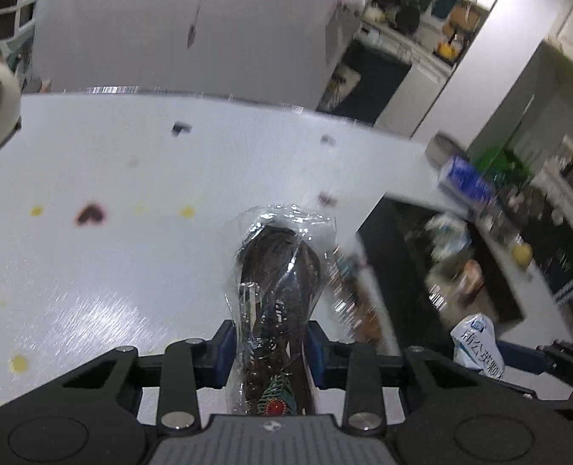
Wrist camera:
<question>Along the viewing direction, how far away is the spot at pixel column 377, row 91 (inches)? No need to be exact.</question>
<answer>It's roughly 54 in from the lens.</answer>
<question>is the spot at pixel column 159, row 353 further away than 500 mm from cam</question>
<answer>no</answer>
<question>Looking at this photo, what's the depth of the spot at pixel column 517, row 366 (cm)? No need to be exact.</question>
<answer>Depth: 18 cm.</answer>
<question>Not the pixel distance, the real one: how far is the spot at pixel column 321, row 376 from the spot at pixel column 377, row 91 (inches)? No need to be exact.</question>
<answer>They're about 60 in apart.</answer>
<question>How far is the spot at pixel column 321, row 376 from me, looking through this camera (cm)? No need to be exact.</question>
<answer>That's 10 cm.</answer>
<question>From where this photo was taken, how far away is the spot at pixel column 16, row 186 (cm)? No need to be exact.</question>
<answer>Approximately 25 cm.</answer>
